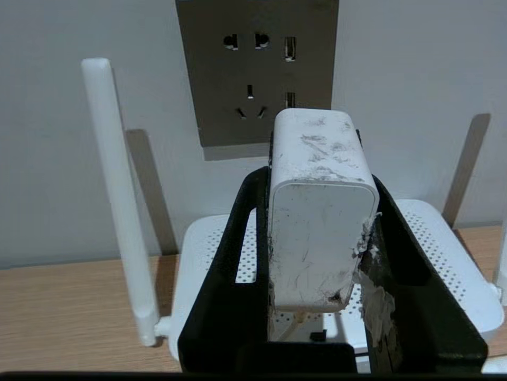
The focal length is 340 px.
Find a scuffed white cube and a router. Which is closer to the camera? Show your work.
Scuffed white cube: pixel (320, 211), depth ~ 9.2 cm
Router: pixel (449, 248), depth ~ 25.1 cm
Depths: 9.2 < 25.1
Closer: scuffed white cube
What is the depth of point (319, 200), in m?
0.090
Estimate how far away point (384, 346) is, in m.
0.081
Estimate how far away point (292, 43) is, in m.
0.194
